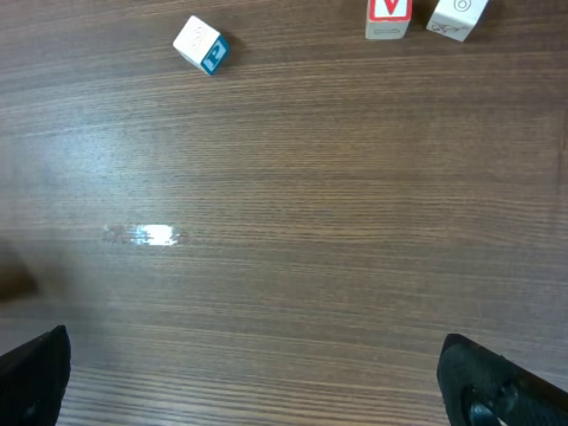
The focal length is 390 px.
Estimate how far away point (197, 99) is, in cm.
34.6
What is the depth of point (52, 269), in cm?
37.5
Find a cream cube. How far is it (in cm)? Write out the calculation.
Pixel: (393, 21)
Edge pixels: (367, 20), (410, 20)
Apparent span = 410 - 367 = 43 px
Actual span ≈ 3.1 cm
Depth = focal length * actual span / apparent span = 390 * 3.1 / 43 = 28.1 cm
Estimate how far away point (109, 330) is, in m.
0.36
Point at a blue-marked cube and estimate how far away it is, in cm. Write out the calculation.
Pixel: (201, 45)
Edge pixels: (181, 32), (223, 59)
Apparent span = sqrt((223 - 181)^2 + (59 - 32)^2) = 50 px
Actual span ≈ 4.0 cm
Depth = focal length * actual span / apparent span = 390 * 4.0 / 50 = 31.2 cm
